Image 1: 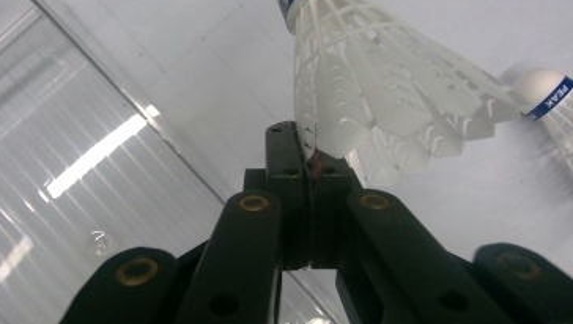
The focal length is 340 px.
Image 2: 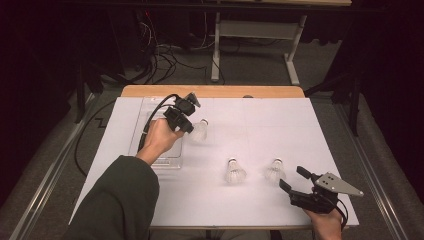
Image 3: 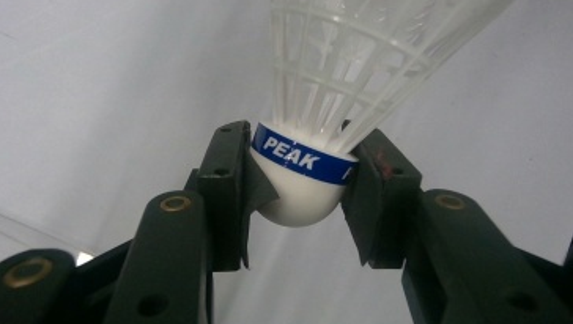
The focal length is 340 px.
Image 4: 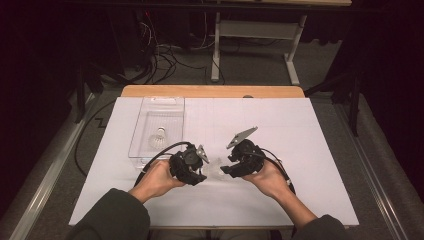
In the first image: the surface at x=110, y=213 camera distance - 19.2 cm.
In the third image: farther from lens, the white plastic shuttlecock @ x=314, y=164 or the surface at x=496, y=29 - The surface at x=496, y=29.
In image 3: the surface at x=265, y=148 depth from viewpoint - 9.8 cm.
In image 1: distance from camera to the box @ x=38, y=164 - 19.2 cm.
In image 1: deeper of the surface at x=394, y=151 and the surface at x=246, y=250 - The surface at x=394, y=151.
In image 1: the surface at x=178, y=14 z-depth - 19.9 cm.
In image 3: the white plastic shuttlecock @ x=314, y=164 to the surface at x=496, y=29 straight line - 13.3 cm.
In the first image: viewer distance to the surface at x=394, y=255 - 6.3 cm.
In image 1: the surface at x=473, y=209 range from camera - 20.3 cm.
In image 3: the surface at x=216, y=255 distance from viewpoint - 8.5 cm.
